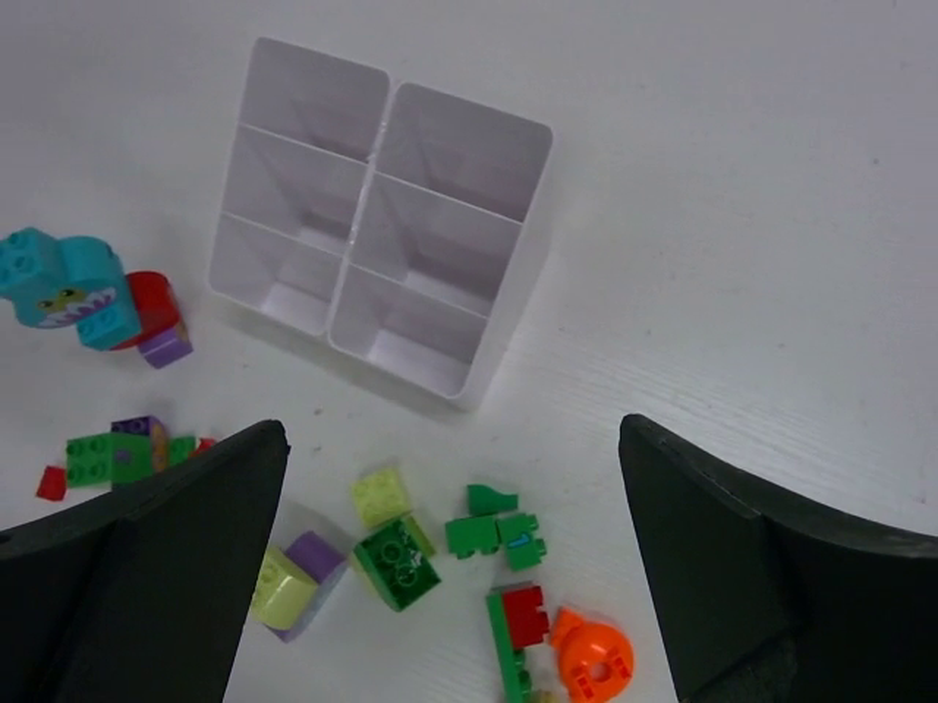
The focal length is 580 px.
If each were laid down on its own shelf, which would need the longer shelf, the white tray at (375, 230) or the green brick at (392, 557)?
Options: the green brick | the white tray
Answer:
the white tray
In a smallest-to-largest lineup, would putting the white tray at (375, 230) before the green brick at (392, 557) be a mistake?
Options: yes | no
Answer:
yes
